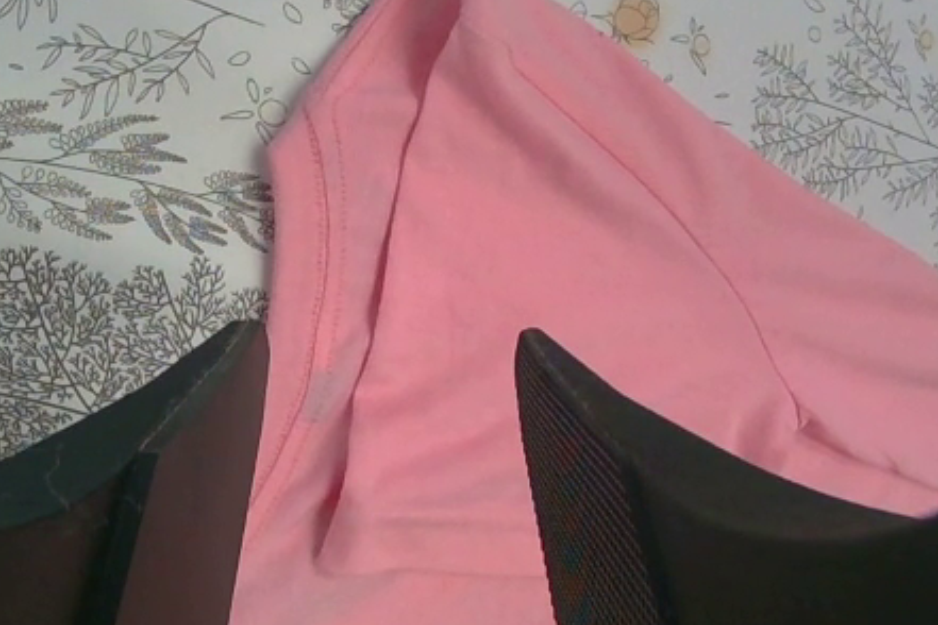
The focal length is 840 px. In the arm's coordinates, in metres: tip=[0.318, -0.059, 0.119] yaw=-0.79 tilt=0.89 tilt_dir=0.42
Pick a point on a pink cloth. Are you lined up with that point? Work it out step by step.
Pink cloth: at (490, 177)
Going straight down, the gripper lands at: (247, 285)
Offset right in the image ~ 0.074 m
Offset up in the image ~ 0.032 m
Image right, in the arm's axes = (cos(yaw), sin(yaw)) = (cos(-0.79), sin(-0.79)) = (0.704, -0.710)
Image up, in the arm's axes = (-sin(yaw), cos(yaw)) = (0.710, 0.704)
Move = offset right * image right + offset up * image up = 0.074 * (0.704, -0.710) + 0.032 * (0.710, 0.704) = (0.075, -0.030) m
New position = tip + move = (0.318, -0.059) + (0.075, -0.030) = (0.393, -0.089) m
Distance to move = sqrt(0.075**2 + (-0.030)**2) = 0.081 m
Lined up (within 0.02 m)? 0.081 >= 0.02, so no
